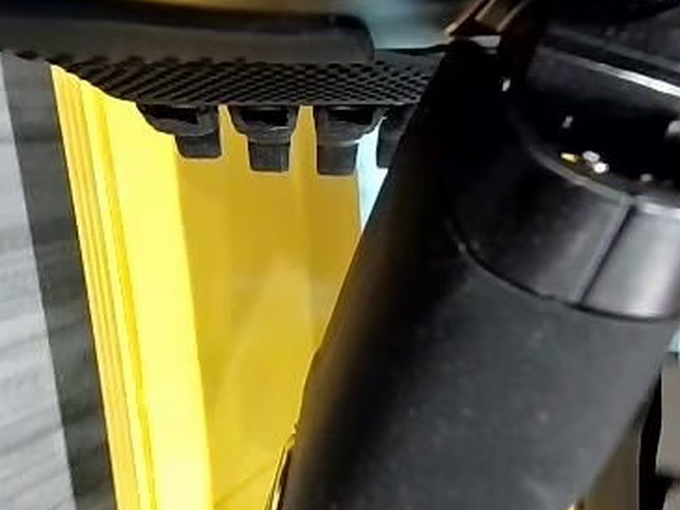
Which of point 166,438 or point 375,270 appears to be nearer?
point 375,270

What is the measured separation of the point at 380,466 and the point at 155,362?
54.1cm

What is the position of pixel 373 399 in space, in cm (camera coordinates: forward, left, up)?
(7.1, -0.4, -1.7)

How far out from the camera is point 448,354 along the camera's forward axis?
64 mm

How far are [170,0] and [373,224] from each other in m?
0.034

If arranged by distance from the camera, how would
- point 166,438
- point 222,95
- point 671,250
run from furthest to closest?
1. point 166,438
2. point 222,95
3. point 671,250

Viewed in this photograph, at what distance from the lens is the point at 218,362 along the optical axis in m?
0.643

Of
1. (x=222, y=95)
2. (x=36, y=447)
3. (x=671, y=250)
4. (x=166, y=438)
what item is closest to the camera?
(x=671, y=250)

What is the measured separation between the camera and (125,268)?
53.6 centimetres

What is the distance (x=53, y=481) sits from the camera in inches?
27.73

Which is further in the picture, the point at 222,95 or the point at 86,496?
the point at 86,496

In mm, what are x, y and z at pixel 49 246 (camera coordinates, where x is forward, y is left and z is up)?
(668, 350, 11)

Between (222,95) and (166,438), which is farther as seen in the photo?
(166,438)

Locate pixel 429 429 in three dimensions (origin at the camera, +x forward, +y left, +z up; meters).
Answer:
(0.069, -0.010, -0.020)

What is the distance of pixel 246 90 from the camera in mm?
91

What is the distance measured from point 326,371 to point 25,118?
68.1cm

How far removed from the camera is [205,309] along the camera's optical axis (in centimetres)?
61.9

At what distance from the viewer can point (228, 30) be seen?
0.202 ft

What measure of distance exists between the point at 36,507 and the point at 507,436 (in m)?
0.782

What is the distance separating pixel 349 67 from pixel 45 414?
740 mm

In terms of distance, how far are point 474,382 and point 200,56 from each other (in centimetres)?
5.1

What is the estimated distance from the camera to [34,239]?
654 mm

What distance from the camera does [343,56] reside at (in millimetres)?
65
